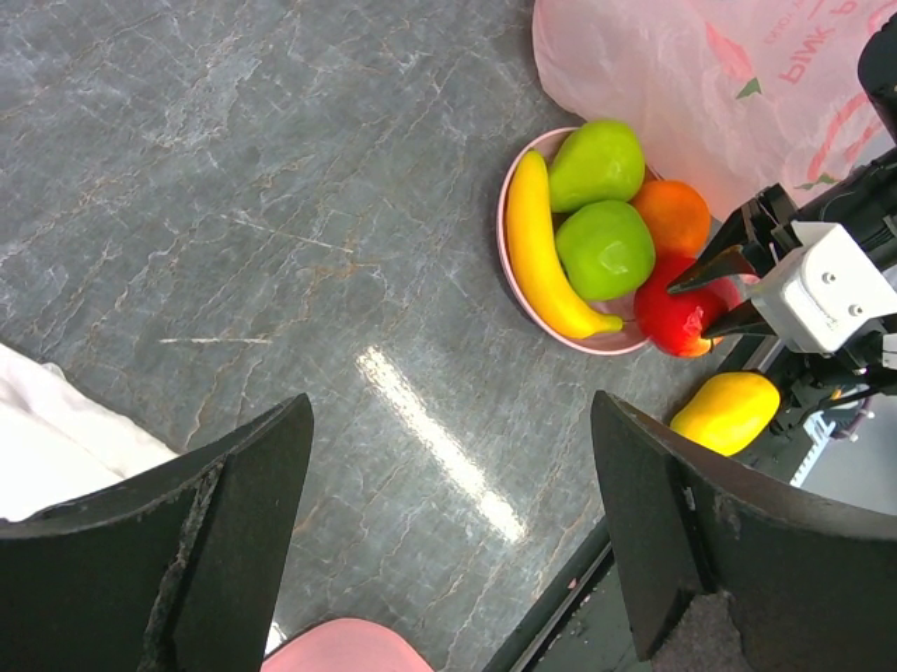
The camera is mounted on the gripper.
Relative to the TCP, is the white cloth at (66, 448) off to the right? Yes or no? no
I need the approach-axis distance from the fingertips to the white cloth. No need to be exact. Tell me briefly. About 6cm along the axis.
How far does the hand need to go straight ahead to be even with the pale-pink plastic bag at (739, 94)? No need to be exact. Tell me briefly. 32cm along the approach axis.
